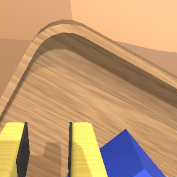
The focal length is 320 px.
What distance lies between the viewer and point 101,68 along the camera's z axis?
7.46 inches

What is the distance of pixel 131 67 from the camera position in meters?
0.19

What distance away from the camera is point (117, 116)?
19.9cm

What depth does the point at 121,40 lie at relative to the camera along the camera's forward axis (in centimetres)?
18.9

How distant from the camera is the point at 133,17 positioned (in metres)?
0.18

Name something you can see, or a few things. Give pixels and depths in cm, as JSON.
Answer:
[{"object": "tray", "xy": [114, 105], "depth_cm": 19.7}]
